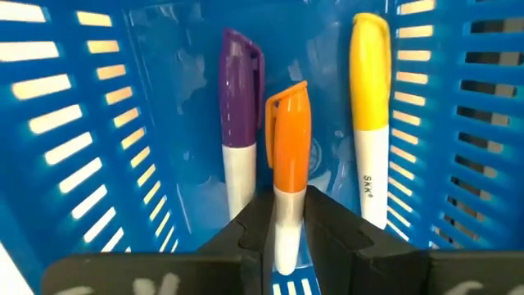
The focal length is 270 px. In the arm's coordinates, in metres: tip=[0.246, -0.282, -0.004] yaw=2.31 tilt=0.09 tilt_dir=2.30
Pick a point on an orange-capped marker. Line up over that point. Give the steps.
Orange-capped marker: pixel (288, 156)
Spot straight below the gripper: (288, 194)
Gap right in the picture ~ -0.003 m
Gap up in the picture ~ 0.023 m
Picture right, in the arm's axes = (cos(yaw), sin(yaw)) = (cos(2.31), sin(2.31)) = (-0.674, 0.739)
Picture up, in the arm's axes = (-sin(yaw), cos(yaw)) = (-0.739, -0.674)
Move = gap right * picture right + gap up * picture up = -0.003 * (-0.674, 0.739) + 0.023 * (-0.739, -0.674) = (-0.015, -0.018) m
New position = tip + move = (0.246, -0.282) + (-0.015, -0.018) = (0.231, -0.300) m
Distance to move = sqrt((-0.015)**2 + (-0.018)**2) = 0.023 m
Lined up already (within 0.02 m)? 0.023 >= 0.02, so no
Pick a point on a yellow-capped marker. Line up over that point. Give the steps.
Yellow-capped marker: pixel (369, 106)
Spot straight below the gripper: (288, 194)
Gap right in the picture ~ 0.027 m
Gap up in the picture ~ 0.037 m
Picture right, in the arm's axes = (cos(yaw), sin(yaw)) = (cos(2.31), sin(2.31)) = (-0.674, 0.739)
Picture up, in the arm's axes = (-sin(yaw), cos(yaw)) = (-0.739, -0.674)
Move = gap right * picture right + gap up * picture up = 0.027 * (-0.674, 0.739) + 0.037 * (-0.739, -0.674) = (-0.046, -0.005) m
New position = tip + move = (0.246, -0.282) + (-0.046, -0.005) = (0.200, -0.287) m
Distance to move = sqrt((-0.046)**2 + (-0.005)**2) = 0.046 m
Lined up already (within 0.02 m)? 0.046 >= 0.02, so no
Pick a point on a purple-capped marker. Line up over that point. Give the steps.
Purple-capped marker: pixel (238, 123)
Spot straight below the gripper: (288, 194)
Gap right in the picture ~ -0.019 m
Gap up in the picture ~ 0.032 m
Picture right, in the arm's axes = (cos(yaw), sin(yaw)) = (cos(2.31), sin(2.31)) = (-0.674, 0.739)
Picture up, in the arm's axes = (-sin(yaw), cos(yaw)) = (-0.739, -0.674)
Move = gap right * picture right + gap up * picture up = -0.019 * (-0.674, 0.739) + 0.032 * (-0.739, -0.674) = (-0.011, -0.036) m
New position = tip + move = (0.246, -0.282) + (-0.011, -0.036) = (0.235, -0.318) m
Distance to move = sqrt((-0.011)**2 + (-0.036)**2) = 0.038 m
Lined up already (within 0.02 m)? 0.038 >= 0.02, so no
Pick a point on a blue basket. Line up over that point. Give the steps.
Blue basket: pixel (97, 123)
Spot straight below the gripper: (288, 194)
Gap right in the picture ~ -0.056 m
Gap up in the picture ~ 0.038 m
Picture right, in the arm's axes = (cos(yaw), sin(yaw)) = (cos(2.31), sin(2.31)) = (-0.674, 0.739)
Picture up, in the arm's axes = (-sin(yaw), cos(yaw)) = (-0.739, -0.674)
Move = gap right * picture right + gap up * picture up = -0.056 * (-0.674, 0.739) + 0.038 * (-0.739, -0.674) = (0.010, -0.067) m
New position = tip + move = (0.246, -0.282) + (0.010, -0.067) = (0.256, -0.349) m
Distance to move = sqrt(0.010**2 + (-0.067)**2) = 0.068 m
Lined up already (within 0.02 m)? 0.068 >= 0.02, so no
